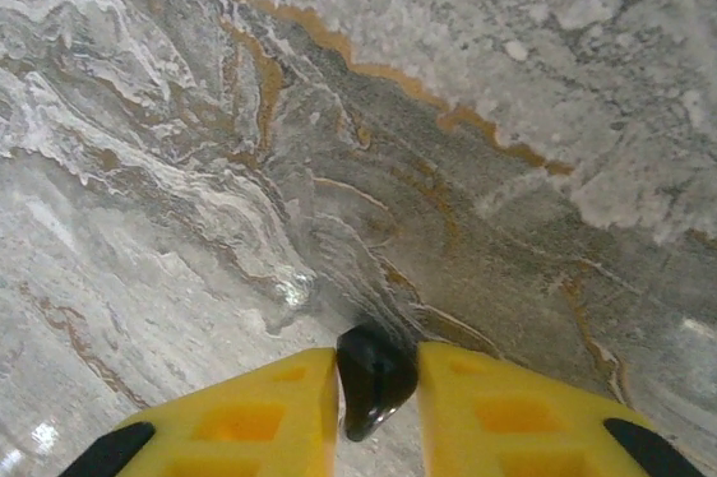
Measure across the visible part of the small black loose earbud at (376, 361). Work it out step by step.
Real size ≈ 1.8 cm
Endpoints: (372, 322), (383, 420)
Apparent size = √((383 − 372)² + (420 − 322)²) = 99 px
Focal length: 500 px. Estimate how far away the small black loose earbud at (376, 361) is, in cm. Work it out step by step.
Depth = focal length × real size / apparent size = 500 × 1.8 / 99 = 9.1 cm
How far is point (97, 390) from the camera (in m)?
0.159
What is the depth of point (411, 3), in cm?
6.7
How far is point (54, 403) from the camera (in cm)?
17.8
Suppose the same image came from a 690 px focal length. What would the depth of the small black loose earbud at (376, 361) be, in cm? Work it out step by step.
Depth = focal length × real size / apparent size = 690 × 1.8 / 99 = 12.5 cm
